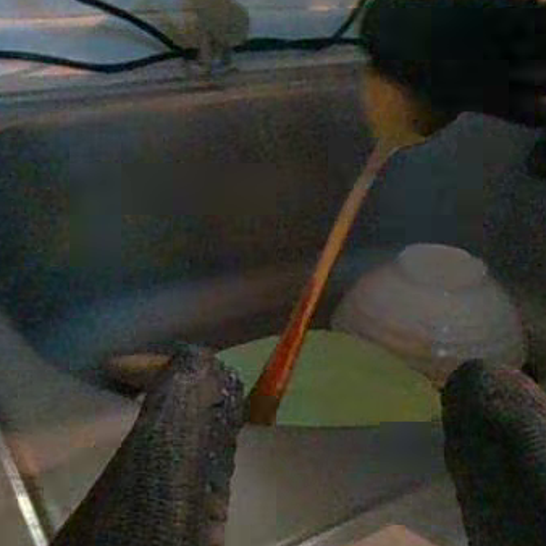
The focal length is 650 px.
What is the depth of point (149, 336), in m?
0.482
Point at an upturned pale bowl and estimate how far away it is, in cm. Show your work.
Position in the image: (428, 302)
Opposite edges: (368, 273), (523, 359)
Span in pixels = sqrt((523 - 368)^2 + (359 - 273)^2) = 177 px
Real span: about 13.5 cm
Depth = focal length * real span / span in pixels = 650 * 13.5 / 177 = 49.6 cm
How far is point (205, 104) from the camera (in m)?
0.459
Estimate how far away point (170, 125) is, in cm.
44.9
